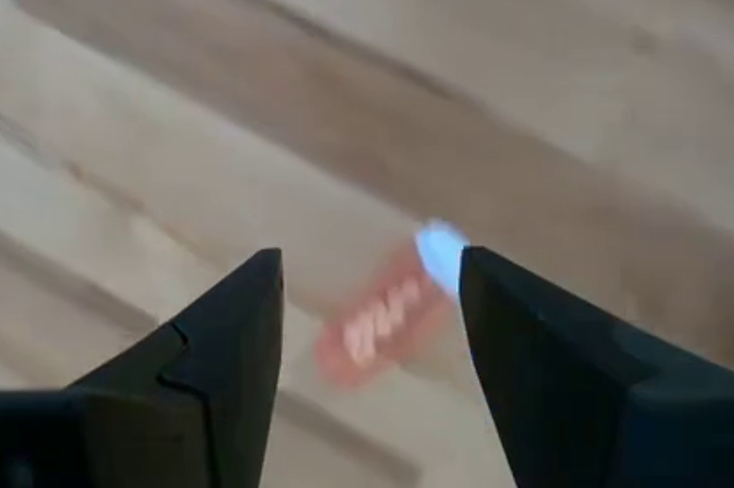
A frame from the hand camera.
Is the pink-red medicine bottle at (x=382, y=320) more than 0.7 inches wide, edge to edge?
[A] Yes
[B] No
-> A
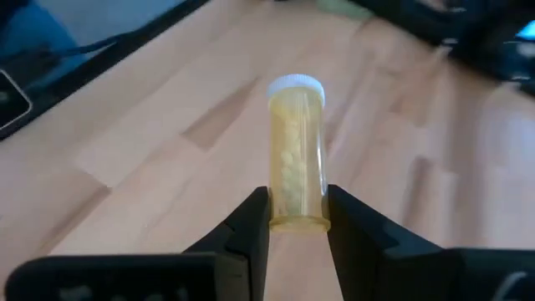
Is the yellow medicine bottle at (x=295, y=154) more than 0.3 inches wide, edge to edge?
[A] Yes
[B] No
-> A
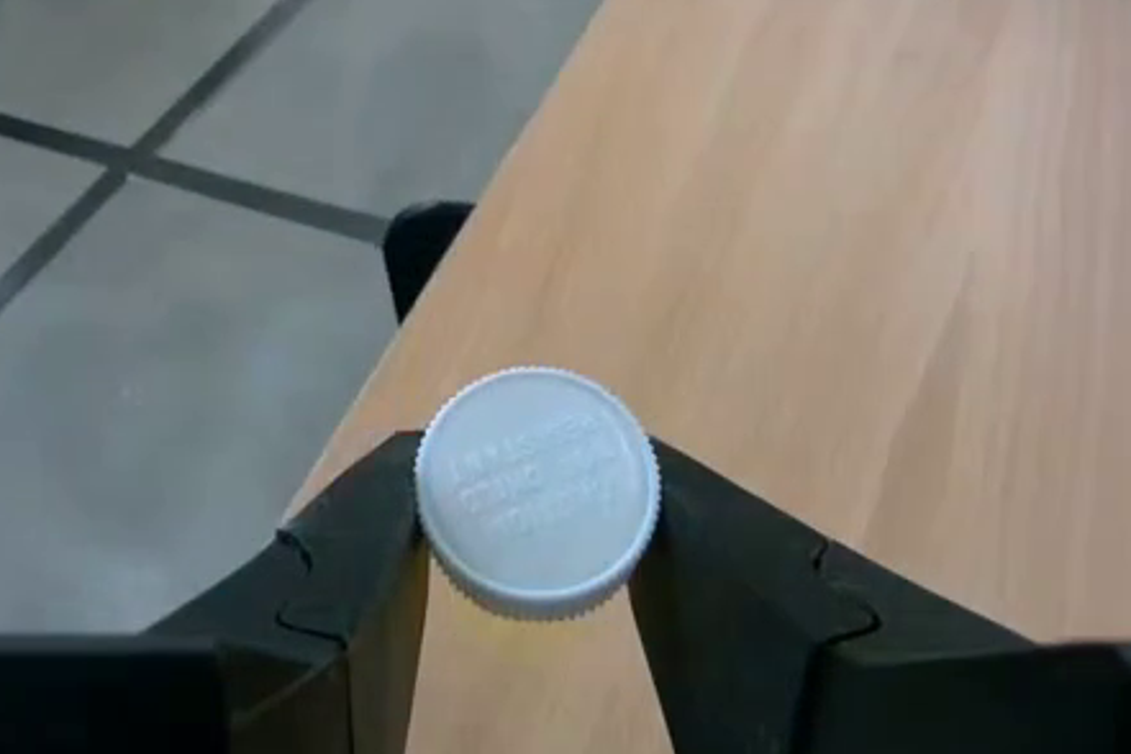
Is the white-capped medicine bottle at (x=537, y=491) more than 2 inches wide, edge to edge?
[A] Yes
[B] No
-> B
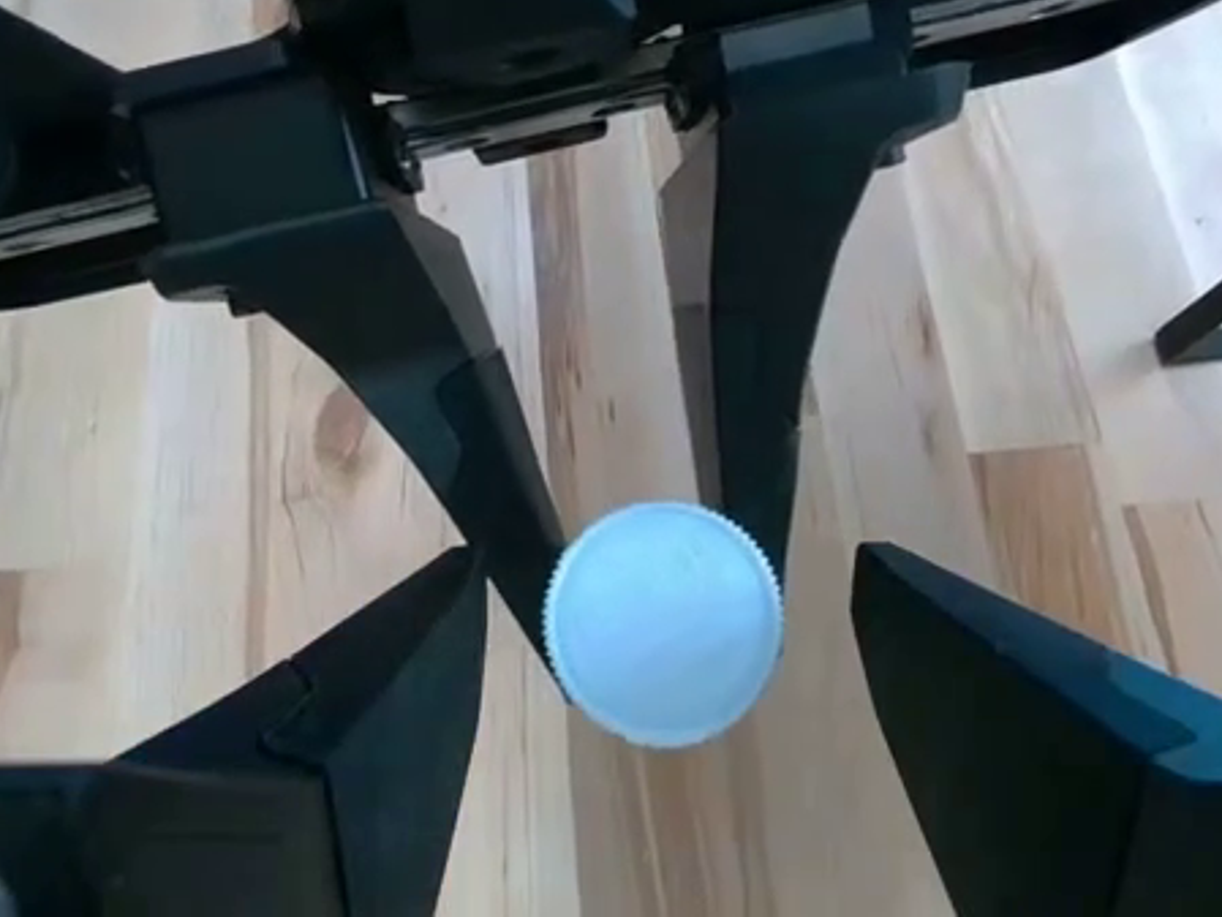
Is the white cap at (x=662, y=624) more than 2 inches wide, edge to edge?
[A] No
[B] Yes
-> A
